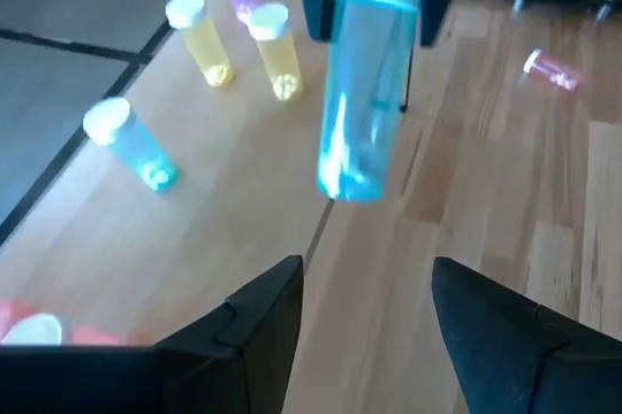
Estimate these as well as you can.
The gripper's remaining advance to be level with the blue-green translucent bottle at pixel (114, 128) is 0.104 meters.
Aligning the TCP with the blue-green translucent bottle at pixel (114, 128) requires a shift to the left.
